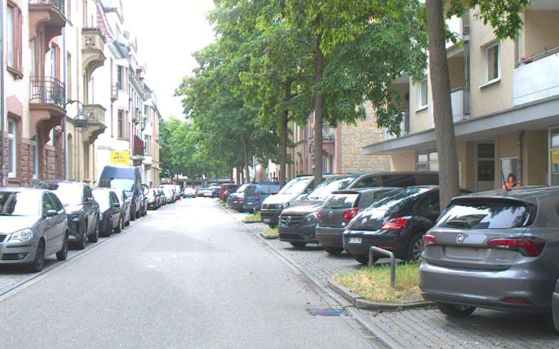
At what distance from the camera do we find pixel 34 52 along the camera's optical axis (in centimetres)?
2994

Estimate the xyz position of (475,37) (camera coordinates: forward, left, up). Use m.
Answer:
(28.91, -6.97, 4.67)

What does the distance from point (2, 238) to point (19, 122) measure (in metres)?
15.0

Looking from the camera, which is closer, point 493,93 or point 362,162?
point 493,93

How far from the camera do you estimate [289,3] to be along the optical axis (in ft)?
54.1

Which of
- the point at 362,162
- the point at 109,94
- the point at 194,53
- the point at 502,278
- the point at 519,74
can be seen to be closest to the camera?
the point at 502,278

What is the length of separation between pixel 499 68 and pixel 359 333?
793 inches

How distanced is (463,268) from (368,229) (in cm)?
620

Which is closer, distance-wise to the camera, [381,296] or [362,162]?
[381,296]

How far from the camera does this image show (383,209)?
15079mm

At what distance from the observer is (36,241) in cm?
1369

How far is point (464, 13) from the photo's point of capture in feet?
52.2

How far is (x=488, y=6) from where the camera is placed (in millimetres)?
15828

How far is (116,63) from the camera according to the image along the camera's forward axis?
6017 cm

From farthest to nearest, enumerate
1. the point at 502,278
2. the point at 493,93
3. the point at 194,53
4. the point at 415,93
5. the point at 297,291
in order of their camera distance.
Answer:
the point at 194,53
the point at 415,93
the point at 493,93
the point at 297,291
the point at 502,278

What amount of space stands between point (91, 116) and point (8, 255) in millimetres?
28303

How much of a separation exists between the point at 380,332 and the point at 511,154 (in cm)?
1866

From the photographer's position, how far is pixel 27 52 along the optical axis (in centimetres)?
2853

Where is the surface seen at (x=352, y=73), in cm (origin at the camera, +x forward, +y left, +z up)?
(2503, -227, 301)

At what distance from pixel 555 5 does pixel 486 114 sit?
479 centimetres

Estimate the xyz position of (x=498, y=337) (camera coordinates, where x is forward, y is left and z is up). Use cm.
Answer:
(835, -226, -161)

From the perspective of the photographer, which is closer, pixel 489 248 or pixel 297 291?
pixel 489 248

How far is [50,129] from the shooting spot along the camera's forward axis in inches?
1251
